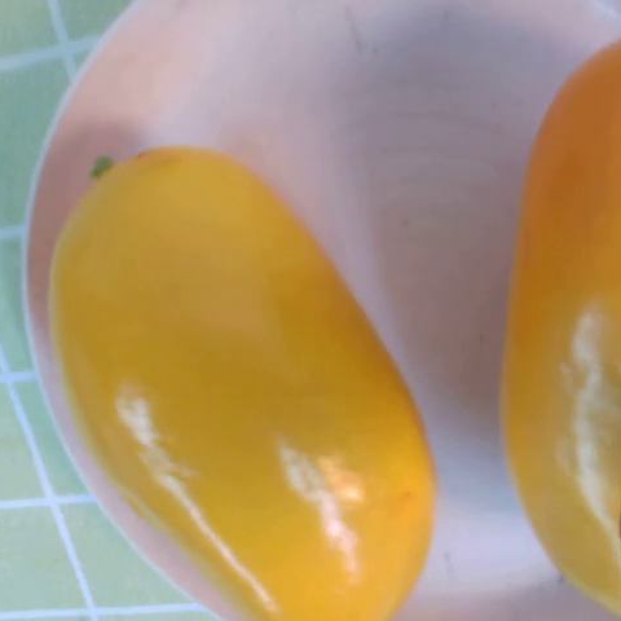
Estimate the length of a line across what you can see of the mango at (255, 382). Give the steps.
True size: about 6.5 cm
Endpoints: (110, 476), (363, 313)
Size in the image = sqrt((363 - 110)^2 + (476 - 313)^2) = 301 px
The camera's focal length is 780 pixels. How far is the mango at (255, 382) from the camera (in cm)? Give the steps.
Distance = focal length * true size / size in the image = 780 * 6.5 / 301 = 16.8 cm
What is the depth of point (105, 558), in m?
0.244
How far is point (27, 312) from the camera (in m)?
0.206
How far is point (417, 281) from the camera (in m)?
0.197
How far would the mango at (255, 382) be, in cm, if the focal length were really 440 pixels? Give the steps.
Distance = focal length * true size / size in the image = 440 * 6.5 / 301 = 9.5 cm
